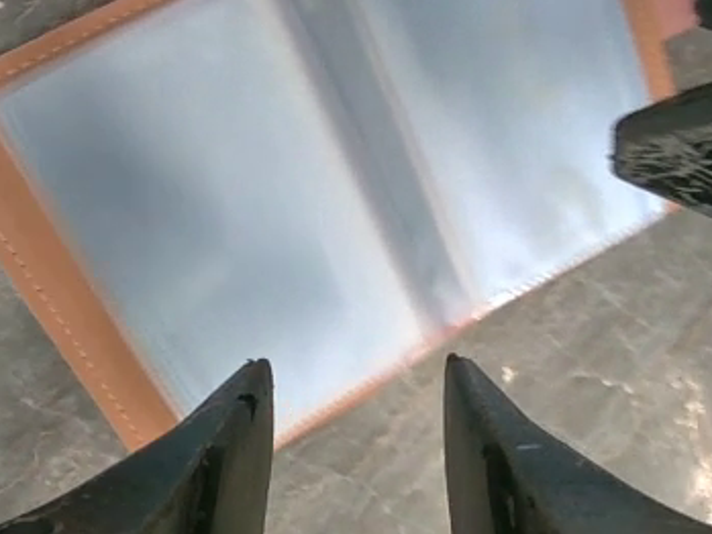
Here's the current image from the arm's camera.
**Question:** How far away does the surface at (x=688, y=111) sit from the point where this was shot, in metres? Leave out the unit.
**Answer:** 0.125

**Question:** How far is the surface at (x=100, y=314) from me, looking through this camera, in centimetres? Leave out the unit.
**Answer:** 17.7

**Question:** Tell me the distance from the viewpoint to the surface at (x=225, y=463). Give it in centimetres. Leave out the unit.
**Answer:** 9.7

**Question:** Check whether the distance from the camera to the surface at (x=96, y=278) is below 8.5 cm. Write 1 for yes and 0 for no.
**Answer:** 0

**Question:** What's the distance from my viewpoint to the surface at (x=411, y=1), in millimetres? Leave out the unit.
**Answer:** 181

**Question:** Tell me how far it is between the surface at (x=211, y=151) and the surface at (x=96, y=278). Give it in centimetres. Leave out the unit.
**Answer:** 3.7

